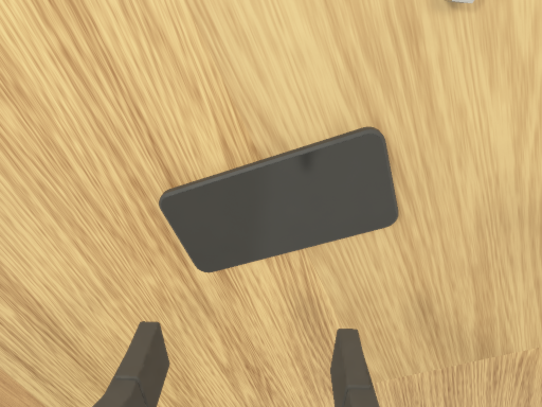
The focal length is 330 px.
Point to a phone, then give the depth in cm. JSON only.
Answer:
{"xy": [285, 201], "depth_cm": 20.6}

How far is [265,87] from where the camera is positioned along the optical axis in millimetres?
179

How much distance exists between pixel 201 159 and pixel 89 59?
3.01 inches

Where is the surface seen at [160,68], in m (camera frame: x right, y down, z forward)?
(-0.058, -0.071, 0.175)

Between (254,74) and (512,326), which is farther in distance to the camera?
(512,326)

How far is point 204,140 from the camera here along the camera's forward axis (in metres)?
0.195

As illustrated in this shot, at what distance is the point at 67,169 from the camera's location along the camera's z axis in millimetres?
207

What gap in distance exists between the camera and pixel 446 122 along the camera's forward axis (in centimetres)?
18.7

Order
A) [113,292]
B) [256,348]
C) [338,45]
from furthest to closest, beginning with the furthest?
[256,348]
[113,292]
[338,45]

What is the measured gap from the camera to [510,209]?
21.5 centimetres

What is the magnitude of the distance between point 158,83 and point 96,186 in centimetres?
8.1

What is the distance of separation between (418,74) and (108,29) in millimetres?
159

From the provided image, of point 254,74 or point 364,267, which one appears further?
point 364,267

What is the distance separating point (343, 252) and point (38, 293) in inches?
9.42

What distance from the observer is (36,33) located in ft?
0.550

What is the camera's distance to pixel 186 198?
0.206 m

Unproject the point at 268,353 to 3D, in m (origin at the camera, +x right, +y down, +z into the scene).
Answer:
(-0.002, 0.134, 0.297)

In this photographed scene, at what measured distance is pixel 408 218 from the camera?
0.220 m
